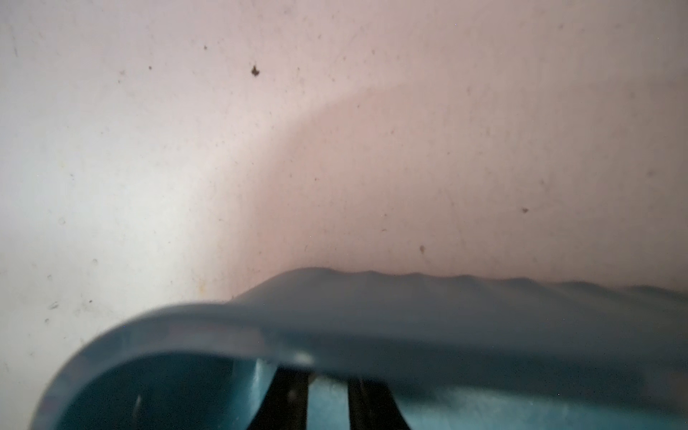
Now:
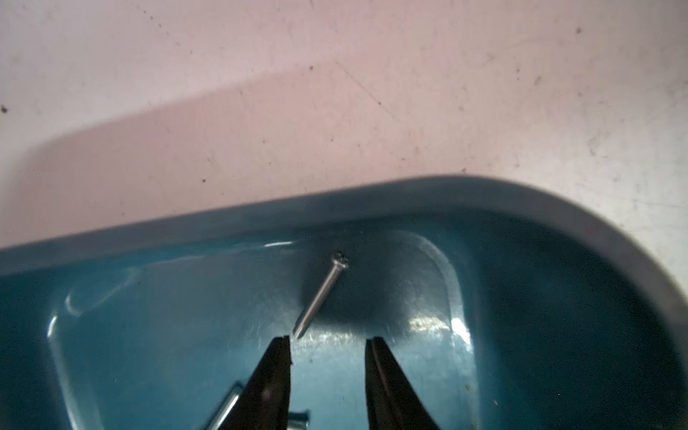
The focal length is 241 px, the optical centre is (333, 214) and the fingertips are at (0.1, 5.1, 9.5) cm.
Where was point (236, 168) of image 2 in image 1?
[585, 203]
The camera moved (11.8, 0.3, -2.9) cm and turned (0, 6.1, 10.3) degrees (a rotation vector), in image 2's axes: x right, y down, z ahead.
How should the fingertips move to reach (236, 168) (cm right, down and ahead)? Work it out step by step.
Same point in image 1: (585, 203)
Lens distortion: small
With the camera's turn undone = (585, 203) rotated by (0, -6.1, -10.3) degrees = (531, 166)
Shift in x = 531 - 236 = 295 px
Pixels from centre = 531 - 333 = 198 px
Depth = (focal length · move right - pixels from centre · move ahead) / shift = (241 · 11.8 - 198 · (-2.9)) / 295 = (2843.8 - (-574.2)) / 295 = 3418 / 295 = 11.6 cm
Right of the camera = (x - centre x) · depth / focal length = (236 - 333) · 11.6 / 241 = -4.7 cm
Down from the camera = (y - centre y) · depth / focal length = (168 - 214) · 11.6 / 241 = -2.2 cm
From the fingertips = (right, down, depth) - fingertips = (-4.7, -2.2, 11.6) - (0.1, 5.1, 9.5) = (-4.8, -7.3, 2.1) cm
Between the fingers? no
